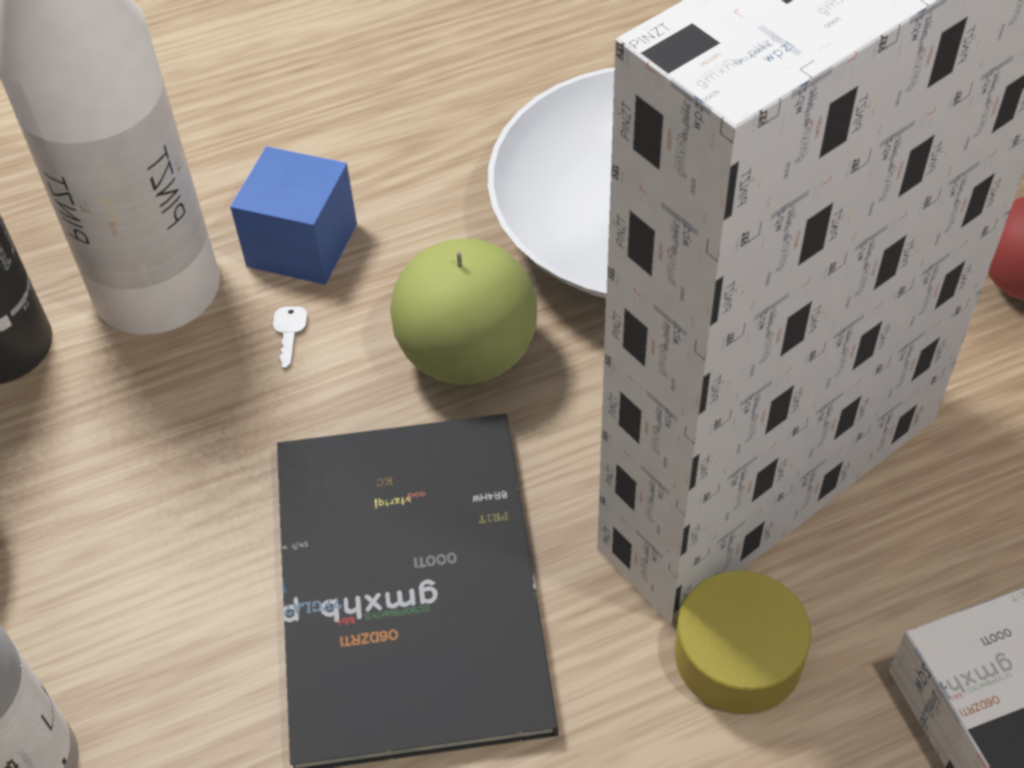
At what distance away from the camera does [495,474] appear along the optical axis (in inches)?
29.20

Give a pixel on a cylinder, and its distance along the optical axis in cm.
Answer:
(742, 641), 66.0 cm

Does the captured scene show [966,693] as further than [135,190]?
No

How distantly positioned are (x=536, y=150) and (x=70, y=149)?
11.35 inches

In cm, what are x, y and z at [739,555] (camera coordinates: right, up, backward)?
(11.2, -8.5, -69.7)

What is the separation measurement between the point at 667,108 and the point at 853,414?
0.264 metres

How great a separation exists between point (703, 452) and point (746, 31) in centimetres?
18.8

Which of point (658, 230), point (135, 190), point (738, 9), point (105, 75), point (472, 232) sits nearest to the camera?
point (738, 9)

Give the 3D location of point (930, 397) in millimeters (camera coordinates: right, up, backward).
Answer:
(218, -7, -736)

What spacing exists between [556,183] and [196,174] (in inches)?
9.06

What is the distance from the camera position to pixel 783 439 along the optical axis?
635mm

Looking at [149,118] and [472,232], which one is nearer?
[149,118]

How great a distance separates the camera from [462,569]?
708 millimetres

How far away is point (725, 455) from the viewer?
0.602 m

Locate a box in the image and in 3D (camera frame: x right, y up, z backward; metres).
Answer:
(789, 259), at (0.102, 0.046, -0.520)

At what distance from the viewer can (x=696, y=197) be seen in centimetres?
47.4

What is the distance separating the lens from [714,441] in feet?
1.915

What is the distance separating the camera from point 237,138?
91.8 cm

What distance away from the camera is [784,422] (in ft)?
2.041
